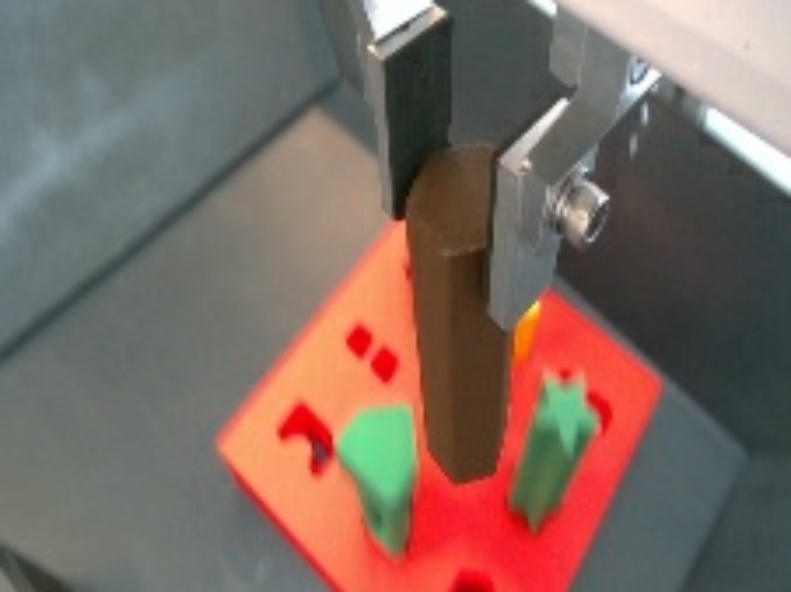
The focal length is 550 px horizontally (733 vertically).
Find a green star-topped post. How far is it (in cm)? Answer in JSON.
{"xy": [561, 429], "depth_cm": 27.8}
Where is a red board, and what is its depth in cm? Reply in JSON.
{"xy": [358, 352], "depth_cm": 43.0}
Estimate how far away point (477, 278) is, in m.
0.137
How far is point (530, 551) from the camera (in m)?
0.354
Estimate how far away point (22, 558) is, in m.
0.340
